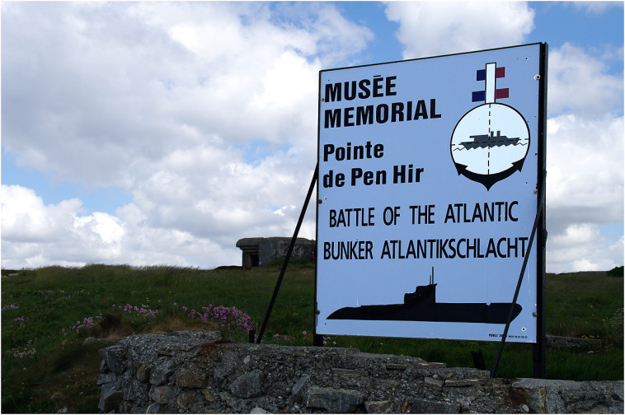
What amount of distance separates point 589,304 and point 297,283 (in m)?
8.15

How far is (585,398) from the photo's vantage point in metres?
4.25

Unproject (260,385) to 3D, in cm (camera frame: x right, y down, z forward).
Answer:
(-48, 165, 519)

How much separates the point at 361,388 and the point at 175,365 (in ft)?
6.71

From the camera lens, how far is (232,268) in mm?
25266

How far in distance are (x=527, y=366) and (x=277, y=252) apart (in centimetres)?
2314

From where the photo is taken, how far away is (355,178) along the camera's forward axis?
5.96 meters

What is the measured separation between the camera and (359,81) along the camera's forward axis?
611cm

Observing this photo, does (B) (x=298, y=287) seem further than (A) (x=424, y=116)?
Yes

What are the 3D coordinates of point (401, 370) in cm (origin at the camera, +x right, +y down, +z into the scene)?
(77, 142, 488)

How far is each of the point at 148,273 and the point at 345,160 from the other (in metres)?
13.0

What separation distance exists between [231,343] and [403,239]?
2058 mm

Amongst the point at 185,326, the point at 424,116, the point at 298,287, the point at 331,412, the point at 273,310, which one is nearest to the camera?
the point at 331,412

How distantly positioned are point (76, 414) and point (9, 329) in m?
5.62

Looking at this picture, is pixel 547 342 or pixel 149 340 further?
pixel 547 342

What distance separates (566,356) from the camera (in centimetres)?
646

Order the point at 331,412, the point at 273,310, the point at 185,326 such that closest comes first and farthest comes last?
1. the point at 331,412
2. the point at 185,326
3. the point at 273,310

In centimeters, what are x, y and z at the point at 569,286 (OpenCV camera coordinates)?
(862, 267, 1883)

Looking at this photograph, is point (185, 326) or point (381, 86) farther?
point (185, 326)

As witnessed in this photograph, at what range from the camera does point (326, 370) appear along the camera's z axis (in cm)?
506

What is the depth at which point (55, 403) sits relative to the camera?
22.8 ft

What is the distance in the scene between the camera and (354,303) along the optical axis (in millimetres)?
5844

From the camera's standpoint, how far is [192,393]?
5.48 m
